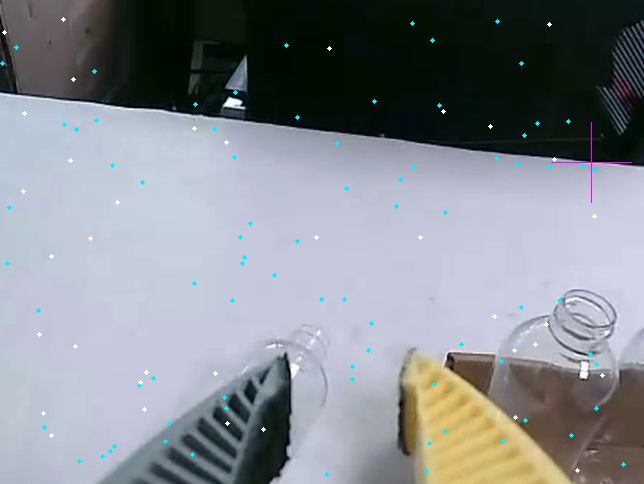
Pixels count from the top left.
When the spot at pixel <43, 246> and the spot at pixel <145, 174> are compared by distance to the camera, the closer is the spot at pixel <43, 246>.
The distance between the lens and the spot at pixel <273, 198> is 46.9 cm.
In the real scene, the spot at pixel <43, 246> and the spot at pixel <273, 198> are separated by 15.2 cm, point to point.
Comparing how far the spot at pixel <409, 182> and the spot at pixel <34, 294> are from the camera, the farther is the spot at pixel <409, 182>.
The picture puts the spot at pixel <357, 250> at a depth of 42.8 cm.
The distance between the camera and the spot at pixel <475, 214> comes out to 46.3 cm.
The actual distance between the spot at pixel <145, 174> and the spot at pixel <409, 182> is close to 19.4 cm.
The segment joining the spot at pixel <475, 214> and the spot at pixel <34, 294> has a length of 28.9 cm.
